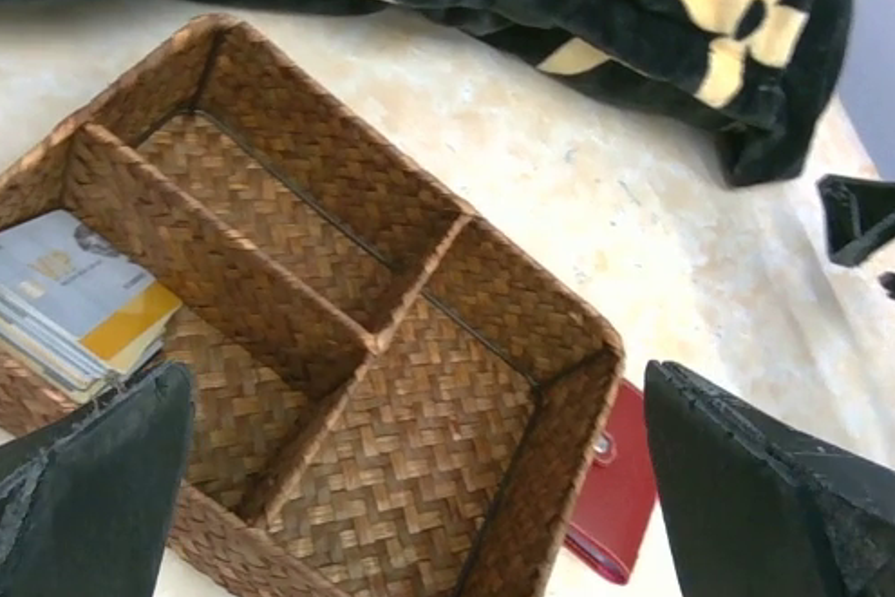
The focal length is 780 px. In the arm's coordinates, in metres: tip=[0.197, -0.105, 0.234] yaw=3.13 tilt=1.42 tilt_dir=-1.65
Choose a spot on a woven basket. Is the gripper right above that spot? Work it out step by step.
Woven basket: pixel (405, 366)
Going straight down, the gripper lands at: (195, 563)
Error right in the picture ≈ 0.102 m
Error up in the picture ≈ 0.115 m
Picture right, in the arm's axes = (cos(yaw), sin(yaw)) = (cos(3.13), sin(3.13)) = (-1.000, 0.012)
Picture up, in the arm's axes = (-sin(yaw), cos(yaw)) = (-0.012, -1.000)
Move = error right × picture right + error up × picture up = 0.102 × (-1.000, 0.012) + 0.115 × (-0.012, -1.000) = (-0.103, -0.114) m
Target = tip + move = (0.197, -0.105) + (-0.103, -0.114) = (0.094, -0.219) m
Distance to move = √((-0.103)² + (-0.114)²) = 0.154 m
Lined up (within 0.02 m)? 0.154 ≥ 0.02, so no
